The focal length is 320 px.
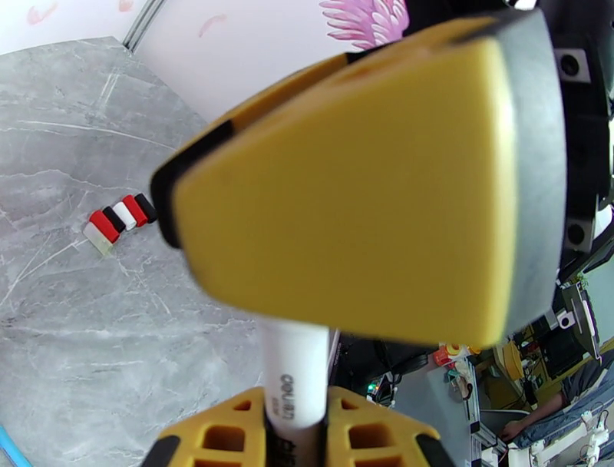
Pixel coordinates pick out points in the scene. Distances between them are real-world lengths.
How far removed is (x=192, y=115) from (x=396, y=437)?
61.7cm

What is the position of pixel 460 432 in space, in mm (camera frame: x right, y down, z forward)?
(368, 436, 563)

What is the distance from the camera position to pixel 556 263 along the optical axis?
0.133 feet

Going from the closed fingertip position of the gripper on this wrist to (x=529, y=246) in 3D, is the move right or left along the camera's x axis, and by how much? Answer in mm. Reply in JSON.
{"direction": "right", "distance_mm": 26}

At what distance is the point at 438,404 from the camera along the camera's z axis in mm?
568

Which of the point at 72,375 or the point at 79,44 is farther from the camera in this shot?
the point at 79,44

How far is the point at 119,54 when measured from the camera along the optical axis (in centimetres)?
49.5

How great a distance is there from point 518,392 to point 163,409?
205.7cm

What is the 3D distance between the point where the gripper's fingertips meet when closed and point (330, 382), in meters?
0.350

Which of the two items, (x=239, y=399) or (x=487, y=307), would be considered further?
(x=239, y=399)

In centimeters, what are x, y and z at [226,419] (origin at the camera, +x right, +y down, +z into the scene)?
(-1.8, 4.4, 6.9)

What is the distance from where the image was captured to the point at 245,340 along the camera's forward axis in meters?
0.360

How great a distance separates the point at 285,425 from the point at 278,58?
25.25 inches

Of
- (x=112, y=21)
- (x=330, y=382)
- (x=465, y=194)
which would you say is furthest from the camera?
(x=112, y=21)

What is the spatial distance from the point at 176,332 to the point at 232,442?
0.263 meters

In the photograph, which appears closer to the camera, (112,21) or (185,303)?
(185,303)

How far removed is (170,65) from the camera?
0.593m

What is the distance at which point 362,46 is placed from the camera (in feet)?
1.712

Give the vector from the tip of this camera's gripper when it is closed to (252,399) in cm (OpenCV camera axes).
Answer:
(-1.5, -0.6, -1.2)

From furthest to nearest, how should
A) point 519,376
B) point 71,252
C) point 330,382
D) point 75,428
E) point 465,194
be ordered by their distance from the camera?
point 519,376 → point 330,382 → point 71,252 → point 75,428 → point 465,194

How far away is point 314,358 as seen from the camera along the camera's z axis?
0.063 m

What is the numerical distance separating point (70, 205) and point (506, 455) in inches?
44.80

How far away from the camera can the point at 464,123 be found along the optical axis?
0.93 inches

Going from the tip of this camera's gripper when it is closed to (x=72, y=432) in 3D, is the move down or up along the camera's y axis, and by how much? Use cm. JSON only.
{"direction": "down", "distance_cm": 10.5}

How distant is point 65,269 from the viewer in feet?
0.805

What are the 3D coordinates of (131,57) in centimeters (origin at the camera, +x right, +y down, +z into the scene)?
(-35.8, -39.2, 52.1)
